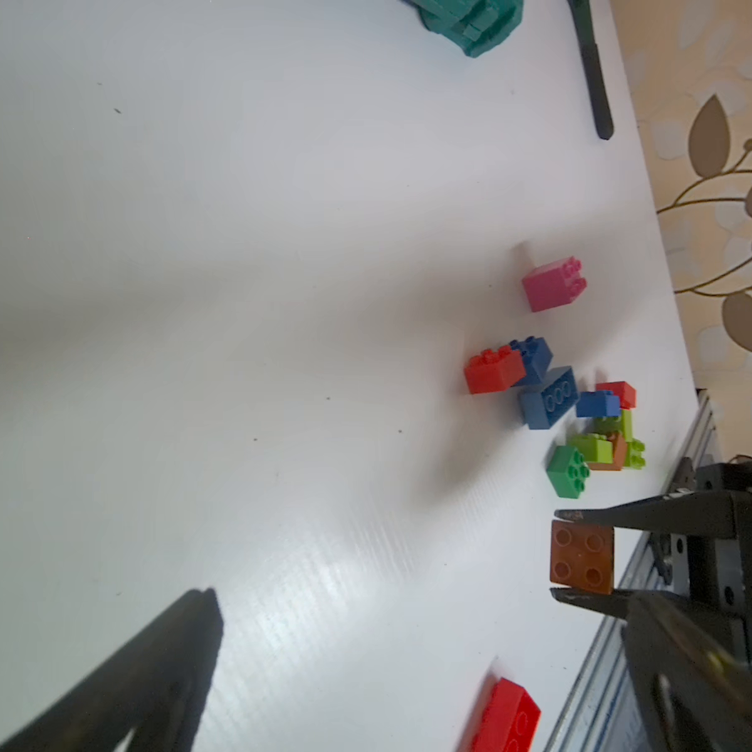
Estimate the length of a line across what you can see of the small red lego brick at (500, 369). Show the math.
Real size ≈ 4.3 cm
Edges: (465, 377), (523, 364)
Size in pixels = √((523 - 465)² + (377 - 364)²) = 59 px
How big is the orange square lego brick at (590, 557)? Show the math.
Real size ≈ 3.3 cm
Edges: (551, 556), (613, 558)
Size in pixels = √((613 - 551)² + (558 - 556)²) = 62 px
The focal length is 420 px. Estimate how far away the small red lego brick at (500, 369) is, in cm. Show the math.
Depth = focal length · real size / size in pixels = 420 · 4.3 / 59 = 30.6 cm
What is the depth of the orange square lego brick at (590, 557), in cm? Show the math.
Depth = focal length · real size / size in pixels = 420 · 3.3 / 62 = 22.4 cm
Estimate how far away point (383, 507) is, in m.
0.25
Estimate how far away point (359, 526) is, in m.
0.23
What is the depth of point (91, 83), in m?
0.17
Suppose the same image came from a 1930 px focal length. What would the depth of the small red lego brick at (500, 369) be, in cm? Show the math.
Depth = focal length · real size / size in pixels = 1930 · 4.3 / 59 = 140.7 cm
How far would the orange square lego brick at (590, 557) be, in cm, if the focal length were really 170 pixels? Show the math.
Depth = focal length · real size / size in pixels = 170 · 3.3 / 62 = 9.0 cm
